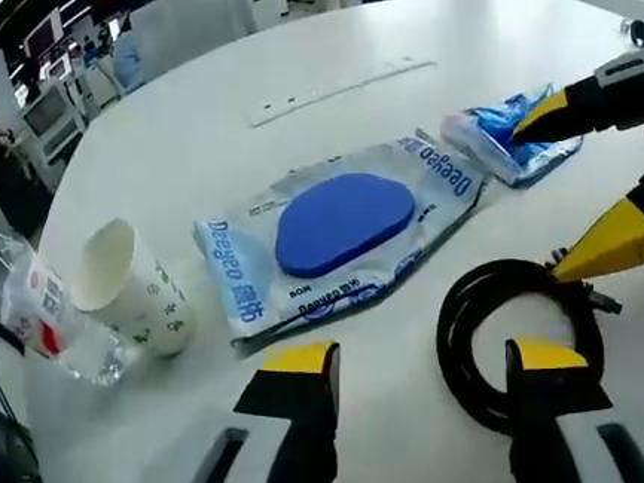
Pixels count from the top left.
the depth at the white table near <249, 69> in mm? About 542 millimeters.
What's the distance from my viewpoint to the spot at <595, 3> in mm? About 1010 millimeters.
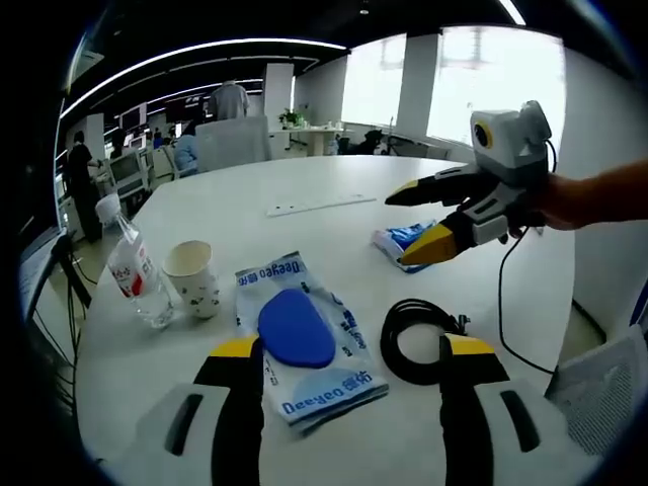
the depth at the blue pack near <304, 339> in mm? About 212 millimeters.
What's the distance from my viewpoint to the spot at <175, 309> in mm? About 223 millimeters.
